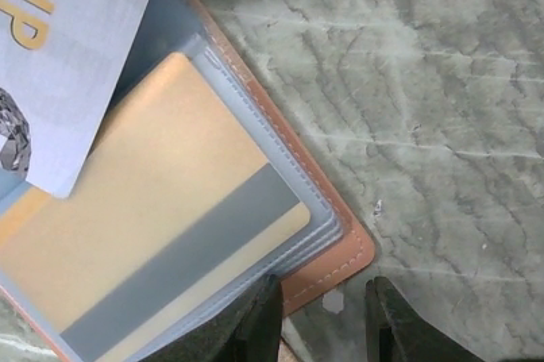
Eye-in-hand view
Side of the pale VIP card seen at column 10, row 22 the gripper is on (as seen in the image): right
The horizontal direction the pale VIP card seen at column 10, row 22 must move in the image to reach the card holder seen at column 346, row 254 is right.
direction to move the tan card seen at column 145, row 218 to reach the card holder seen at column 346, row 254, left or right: right
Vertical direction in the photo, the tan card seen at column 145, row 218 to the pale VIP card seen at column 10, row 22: up.
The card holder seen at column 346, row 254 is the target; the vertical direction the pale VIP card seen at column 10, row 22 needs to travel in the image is down.
